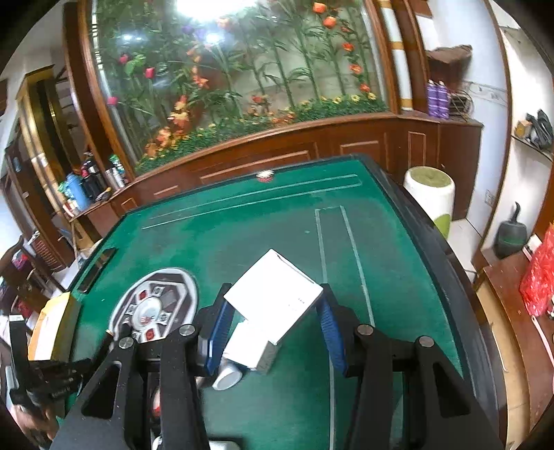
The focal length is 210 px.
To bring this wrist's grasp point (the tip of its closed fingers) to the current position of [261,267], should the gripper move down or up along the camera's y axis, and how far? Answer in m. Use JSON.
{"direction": "up", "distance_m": 0.019}

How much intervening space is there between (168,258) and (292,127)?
3.126 feet

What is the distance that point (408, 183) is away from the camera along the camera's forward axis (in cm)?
83.6

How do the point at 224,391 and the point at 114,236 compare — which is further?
the point at 114,236

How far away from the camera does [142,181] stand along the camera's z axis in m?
1.259

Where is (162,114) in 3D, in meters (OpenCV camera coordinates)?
(-0.716, -0.743, 1.050)

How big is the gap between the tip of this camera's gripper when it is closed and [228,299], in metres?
0.040

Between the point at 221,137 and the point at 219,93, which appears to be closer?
the point at 219,93

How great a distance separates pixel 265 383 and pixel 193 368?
141 millimetres

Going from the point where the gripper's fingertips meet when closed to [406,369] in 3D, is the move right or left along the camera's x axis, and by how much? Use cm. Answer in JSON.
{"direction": "right", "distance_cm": 4.9}

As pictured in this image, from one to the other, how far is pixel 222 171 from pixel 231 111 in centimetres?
37.3

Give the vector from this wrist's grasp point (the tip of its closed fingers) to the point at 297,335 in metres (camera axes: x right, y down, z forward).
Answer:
(0.021, 0.069, 0.070)

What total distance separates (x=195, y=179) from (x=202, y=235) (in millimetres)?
995

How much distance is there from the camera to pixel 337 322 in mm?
82

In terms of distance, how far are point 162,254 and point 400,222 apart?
42.9cm

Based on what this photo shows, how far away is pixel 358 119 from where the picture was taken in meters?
0.956

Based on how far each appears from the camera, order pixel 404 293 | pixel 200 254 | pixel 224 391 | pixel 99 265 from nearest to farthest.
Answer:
pixel 224 391 → pixel 404 293 → pixel 200 254 → pixel 99 265

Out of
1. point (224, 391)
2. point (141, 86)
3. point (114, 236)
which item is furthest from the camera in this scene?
point (141, 86)

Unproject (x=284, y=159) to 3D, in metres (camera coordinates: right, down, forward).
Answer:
(0.044, -0.414, 1.147)

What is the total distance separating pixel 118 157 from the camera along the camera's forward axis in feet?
3.816

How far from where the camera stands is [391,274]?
0.731 ft

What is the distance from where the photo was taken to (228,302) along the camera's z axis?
0.325ft

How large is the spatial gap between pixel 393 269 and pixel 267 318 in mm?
199

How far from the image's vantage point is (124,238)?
50.1 cm

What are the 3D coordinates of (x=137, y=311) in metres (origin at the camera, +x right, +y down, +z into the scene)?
(-0.225, 0.127, 0.274)

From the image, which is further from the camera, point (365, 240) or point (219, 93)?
point (219, 93)

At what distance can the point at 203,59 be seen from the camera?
83.7 cm
